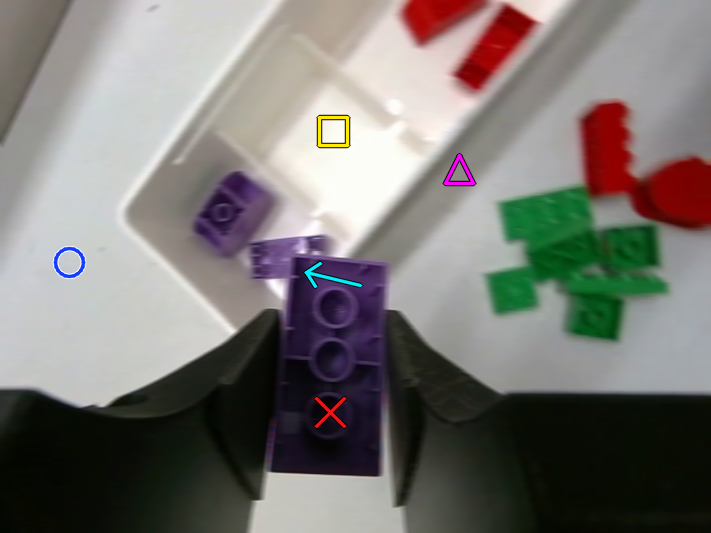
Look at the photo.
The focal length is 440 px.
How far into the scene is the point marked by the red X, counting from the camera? In camera coordinates, the point marked by the red X has a depth of 127 mm.
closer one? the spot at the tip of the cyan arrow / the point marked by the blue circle Of the spot at the tip of the cyan arrow and the point marked by the blue circle, nearest the camera position is the spot at the tip of the cyan arrow.
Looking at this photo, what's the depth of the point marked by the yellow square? From the look of it, the point marked by the yellow square is 356 mm from the camera.
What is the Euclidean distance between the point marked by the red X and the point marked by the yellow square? Measured in 3D, the distance from the point marked by the red X to the point marked by the yellow square is 277 mm.
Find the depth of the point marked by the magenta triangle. The depth of the point marked by the magenta triangle is 343 mm.
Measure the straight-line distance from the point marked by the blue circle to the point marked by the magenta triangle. The direct distance between the point marked by the blue circle and the point marked by the magenta triangle works out to 363 mm.
